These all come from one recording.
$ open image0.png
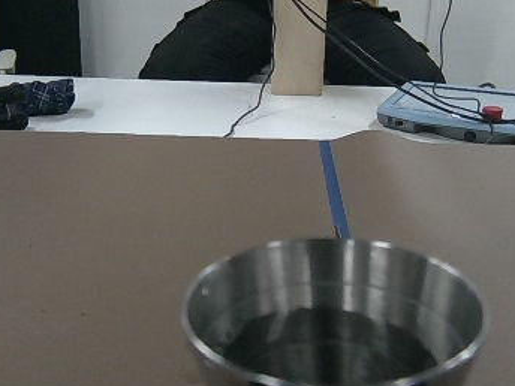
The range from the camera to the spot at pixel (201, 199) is 52.1 cm.
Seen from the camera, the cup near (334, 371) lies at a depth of 12.9 cm.
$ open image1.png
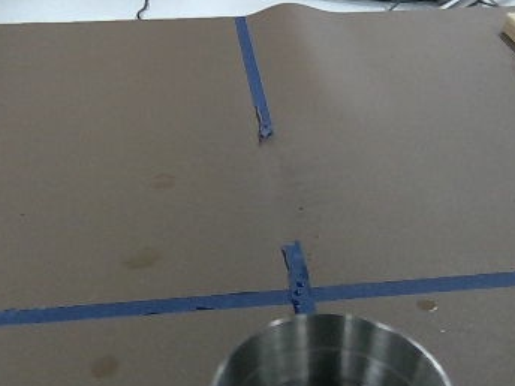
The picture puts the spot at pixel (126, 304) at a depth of 32.9 cm.
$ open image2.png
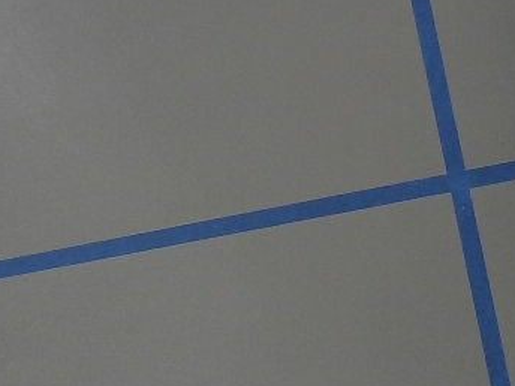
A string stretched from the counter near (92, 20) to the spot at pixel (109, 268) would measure 14.2 cm.
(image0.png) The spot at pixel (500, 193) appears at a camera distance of 54.5 cm.
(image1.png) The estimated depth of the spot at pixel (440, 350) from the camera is 30.3 cm.
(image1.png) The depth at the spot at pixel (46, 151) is 44.9 cm.
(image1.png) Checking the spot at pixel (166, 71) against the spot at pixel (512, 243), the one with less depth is the spot at pixel (512, 243).
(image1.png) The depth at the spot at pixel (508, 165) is 43.1 cm.
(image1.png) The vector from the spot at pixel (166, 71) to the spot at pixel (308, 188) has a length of 20.3 cm.
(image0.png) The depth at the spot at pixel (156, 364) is 33.3 cm.
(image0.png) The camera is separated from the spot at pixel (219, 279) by 12.5 cm.
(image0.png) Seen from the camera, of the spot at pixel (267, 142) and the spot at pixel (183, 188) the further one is the spot at pixel (267, 142).
